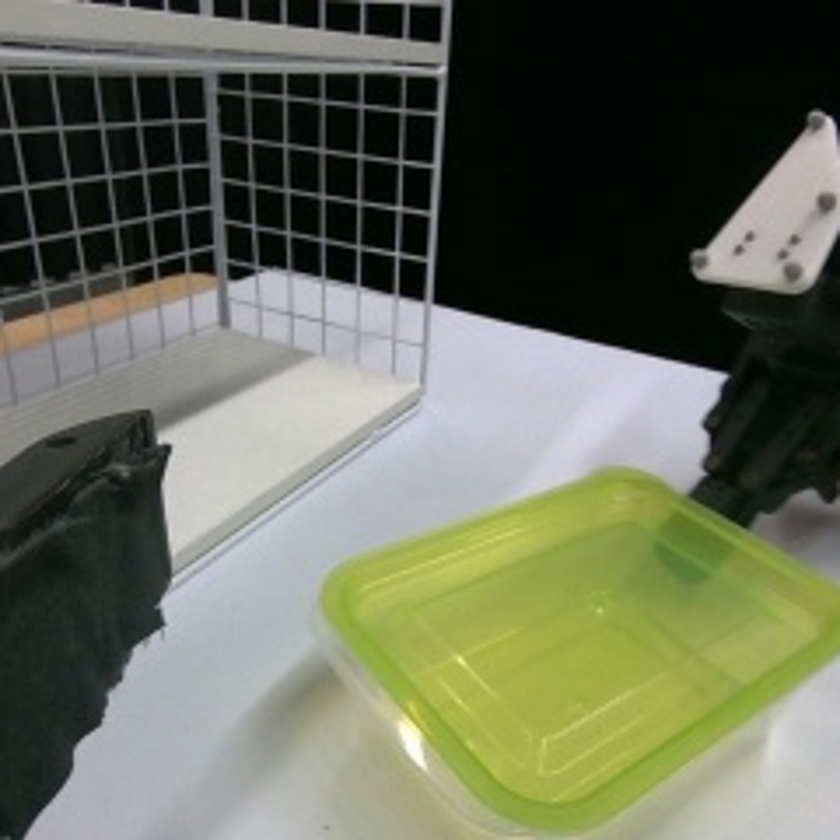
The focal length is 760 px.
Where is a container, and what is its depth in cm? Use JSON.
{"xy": [572, 631], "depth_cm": 28.2}
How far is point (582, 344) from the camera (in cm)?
59.0
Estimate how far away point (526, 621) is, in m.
0.281
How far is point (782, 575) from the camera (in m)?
0.256
